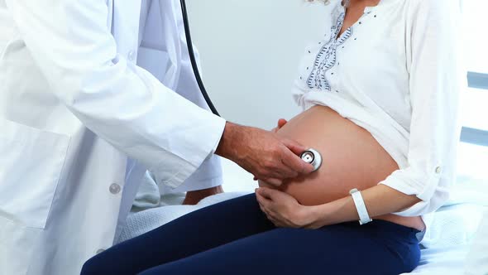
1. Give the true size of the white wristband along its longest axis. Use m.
0.06 metres
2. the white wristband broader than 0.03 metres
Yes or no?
no
